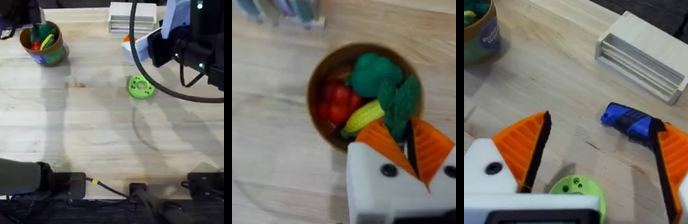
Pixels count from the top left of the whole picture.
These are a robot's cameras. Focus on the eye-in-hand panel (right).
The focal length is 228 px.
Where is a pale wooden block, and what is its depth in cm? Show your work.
Location: (650, 56)
Edges: (631, 80), (661, 30)
Size in pixels = √((661 − 631)² + (80 − 30)²) = 58 px
True size ≈ 11.8 cm
Distance from the camera = focal length × true size ÷ size in pixels = 228 × 11.8 ÷ 58 = 46.4 cm
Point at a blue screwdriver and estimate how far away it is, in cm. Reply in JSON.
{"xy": [633, 121], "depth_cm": 37.8}
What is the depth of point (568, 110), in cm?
41.6
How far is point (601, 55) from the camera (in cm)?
46.8
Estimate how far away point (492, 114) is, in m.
0.398
